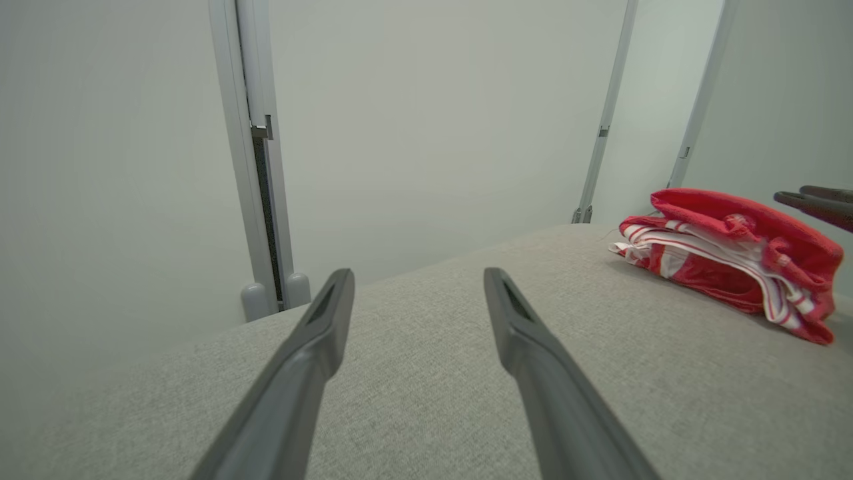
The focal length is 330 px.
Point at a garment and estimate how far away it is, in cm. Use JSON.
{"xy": [726, 254], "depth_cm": 29.5}
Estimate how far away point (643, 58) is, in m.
1.043
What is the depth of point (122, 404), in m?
0.184
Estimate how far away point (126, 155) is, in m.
0.396
